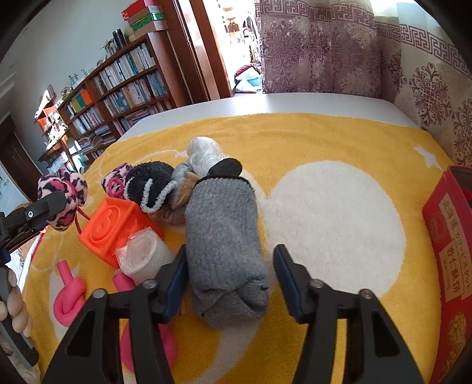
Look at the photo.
Suppose scene points in front of the lens get negative z values. Which object's z is the minimum of the two, the orange perforated cube located at [117, 219] or the grey sock located at [227, 268]? Answer: the orange perforated cube
Would the orange perforated cube located at [117, 219] lead if the orange perforated cube located at [117, 219] and the grey sock located at [227, 268] got reeled in toward the camera together? Answer: no
To list the orange perforated cube located at [117, 219] after the grey sock located at [227, 268] when naming things across the image from one edge to the other, which edge, right or left, do you begin at? Answer: right
If only the left half of the picture were kept, would the orange perforated cube located at [117, 219] be cropped out? Answer: no
